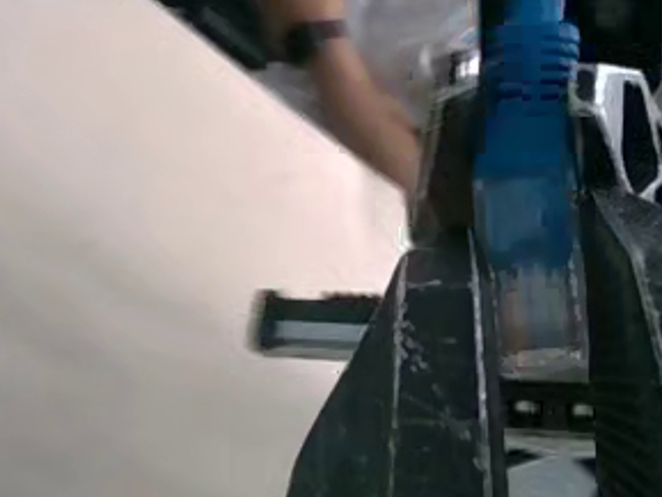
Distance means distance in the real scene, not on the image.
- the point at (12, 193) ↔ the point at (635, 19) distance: 22.3 centimetres.
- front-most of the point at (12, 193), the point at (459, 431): The point at (459, 431).
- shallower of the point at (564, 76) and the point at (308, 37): The point at (564, 76).
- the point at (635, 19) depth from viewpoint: 17.9 centimetres.
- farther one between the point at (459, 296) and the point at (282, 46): The point at (282, 46).
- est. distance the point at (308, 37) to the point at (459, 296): 86.4 centimetres.
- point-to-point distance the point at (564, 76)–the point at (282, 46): 85.3 centimetres.
